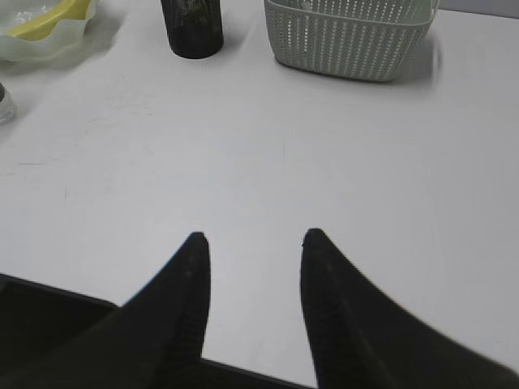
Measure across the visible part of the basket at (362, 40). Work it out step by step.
Physical size: about 17.6 cm
Opposite edges: (270, 40), (421, 40)
Apparent size = 421 - 270 = 151 px
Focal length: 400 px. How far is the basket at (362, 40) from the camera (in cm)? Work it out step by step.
Distance = focal length * physical size / apparent size = 400 * 17.6 / 151 = 46.6 cm
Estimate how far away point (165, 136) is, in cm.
44.7
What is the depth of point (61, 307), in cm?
33.1
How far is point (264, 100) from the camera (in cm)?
48.2
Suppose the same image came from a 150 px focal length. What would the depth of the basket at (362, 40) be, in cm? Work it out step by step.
Distance = focal length * physical size / apparent size = 150 * 17.6 / 151 = 17.5 cm
